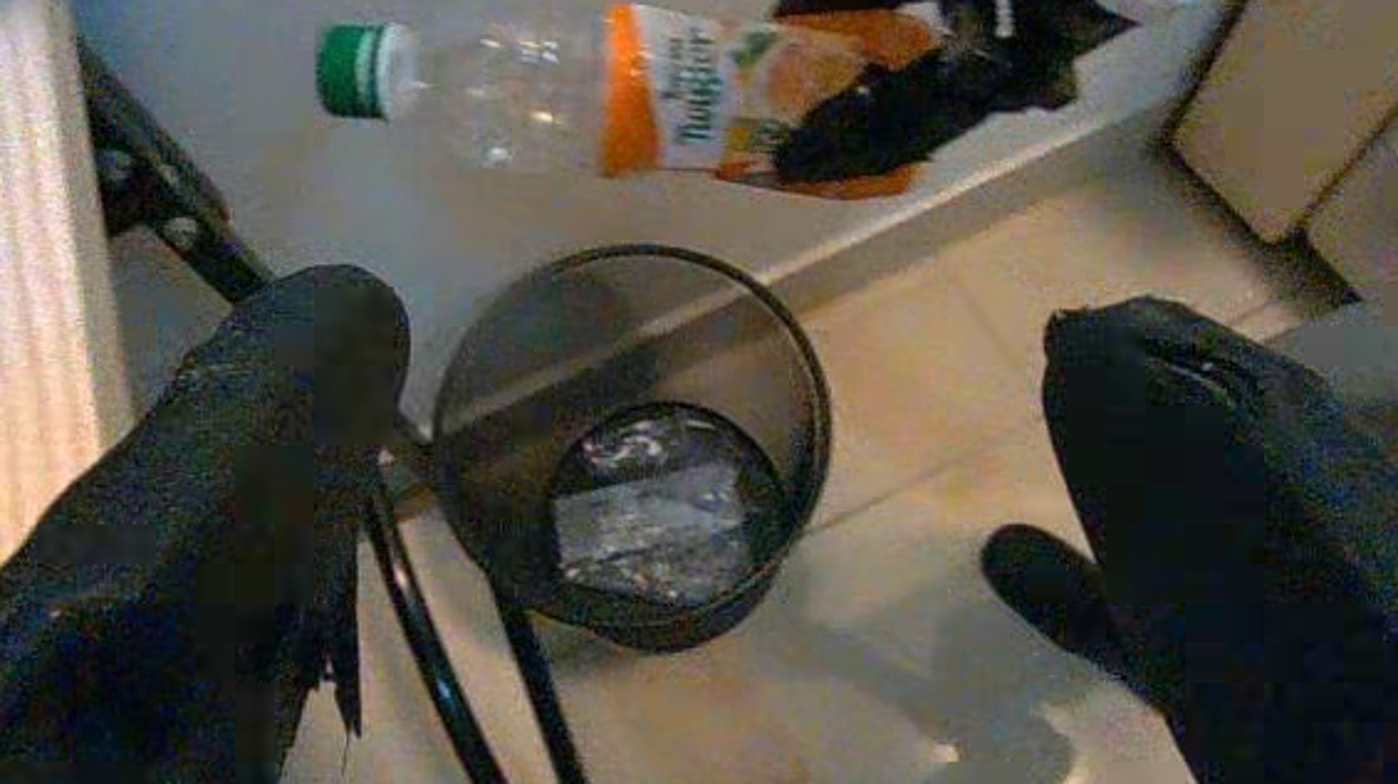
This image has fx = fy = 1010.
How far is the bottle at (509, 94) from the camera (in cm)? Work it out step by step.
Actual span ≈ 15.3 cm
Opposite edges: (319, 89), (821, 103)
Span in the image = √((821 − 319)² + (103 − 89)²) = 502 px
Distance = focal length × actual span / span in the image = 1010 × 15.3 / 502 = 30.8 cm
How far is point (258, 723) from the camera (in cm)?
6.9
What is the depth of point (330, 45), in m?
0.310
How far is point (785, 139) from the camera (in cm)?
29.4
